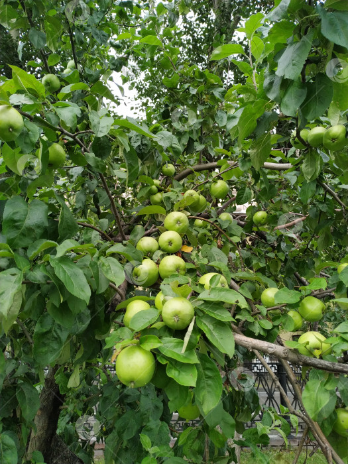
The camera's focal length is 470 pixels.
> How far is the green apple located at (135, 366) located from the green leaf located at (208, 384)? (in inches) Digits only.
4.5
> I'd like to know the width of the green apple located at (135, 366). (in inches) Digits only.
2.5
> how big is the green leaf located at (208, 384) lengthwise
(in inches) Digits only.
3.5
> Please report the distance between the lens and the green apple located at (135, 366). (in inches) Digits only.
28.2
